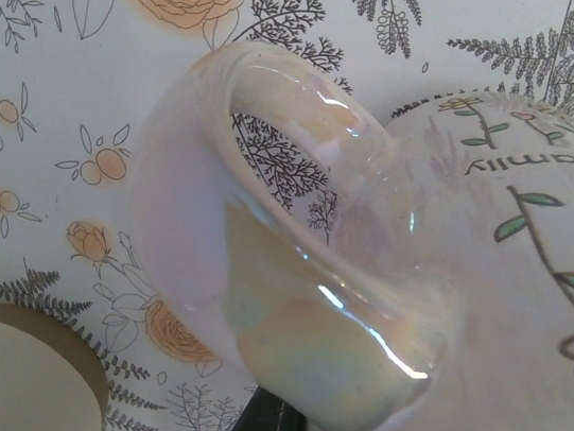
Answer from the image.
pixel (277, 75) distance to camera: 14.9 centimetres
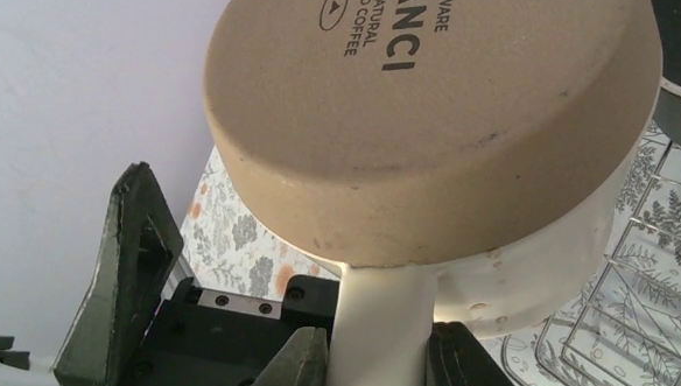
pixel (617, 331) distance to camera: 31.7 centimetres
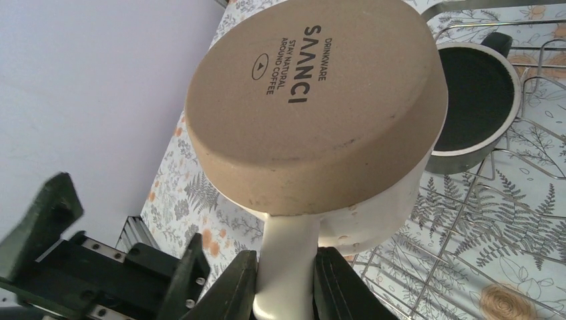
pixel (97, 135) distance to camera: 77.0 centimetres
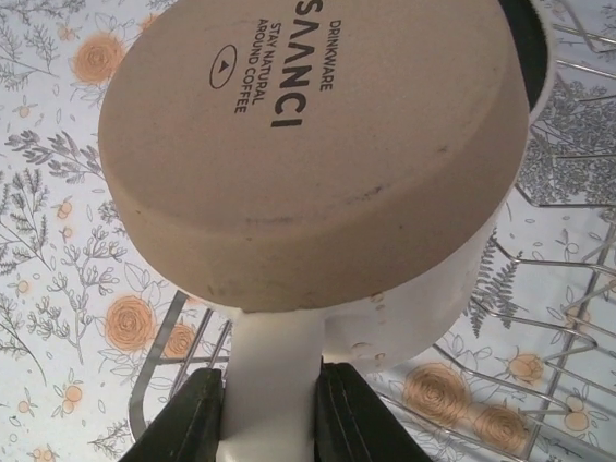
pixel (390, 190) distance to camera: 7.2 centimetres
